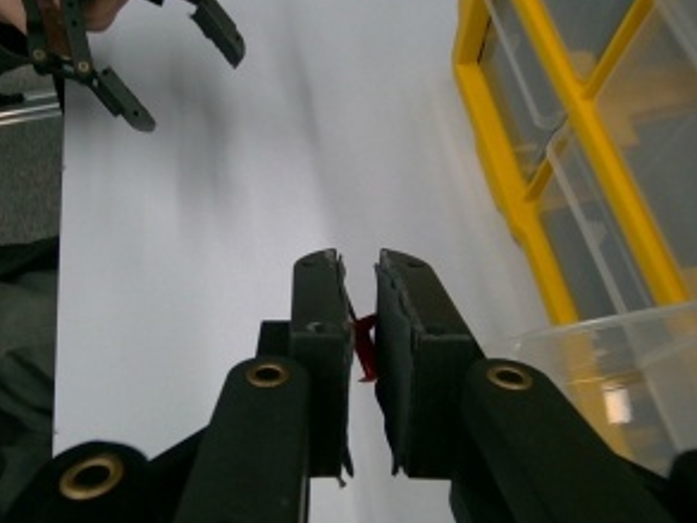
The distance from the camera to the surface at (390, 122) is 15.9 inches.
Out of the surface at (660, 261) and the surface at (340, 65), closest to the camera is the surface at (660, 261).
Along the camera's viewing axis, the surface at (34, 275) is 18.3 inches out.
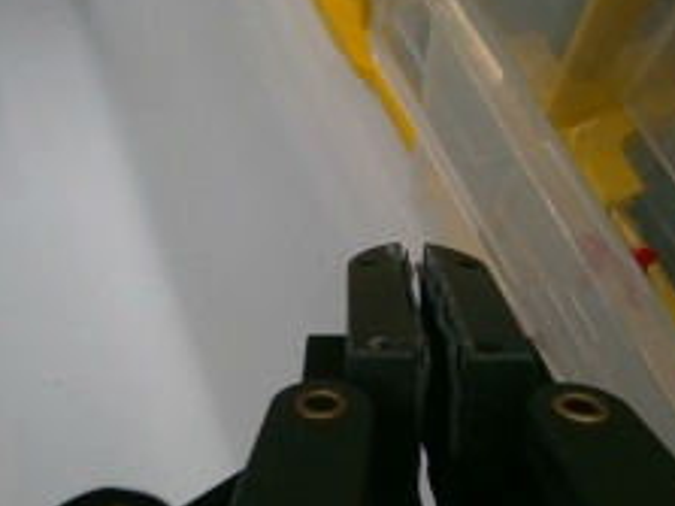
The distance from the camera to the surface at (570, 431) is 2.7 inches.
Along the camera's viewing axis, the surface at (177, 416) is 11.0 inches out.
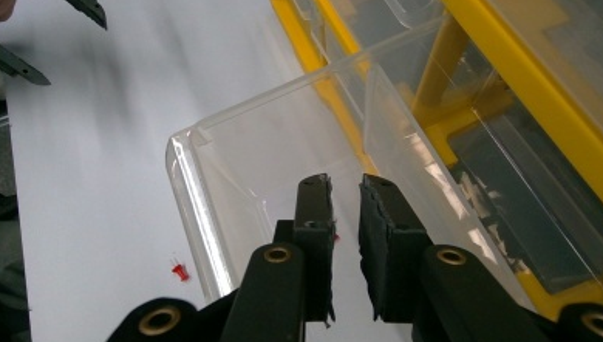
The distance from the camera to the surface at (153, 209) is 12.5 inches.
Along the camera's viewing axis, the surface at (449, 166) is 7.3 inches out.
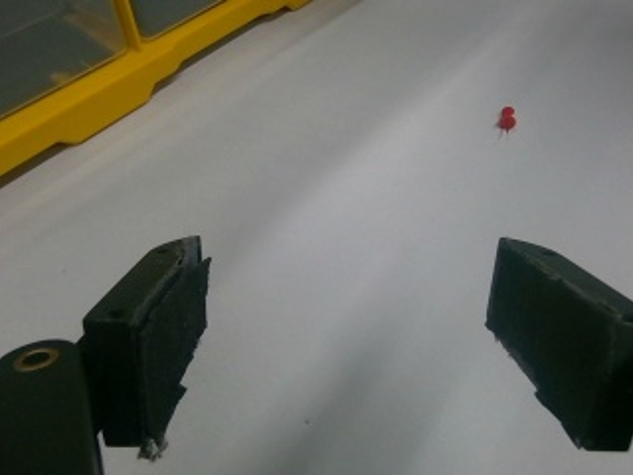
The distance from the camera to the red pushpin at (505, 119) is 10.1 inches.
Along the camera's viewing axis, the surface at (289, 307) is 7.4 inches out.
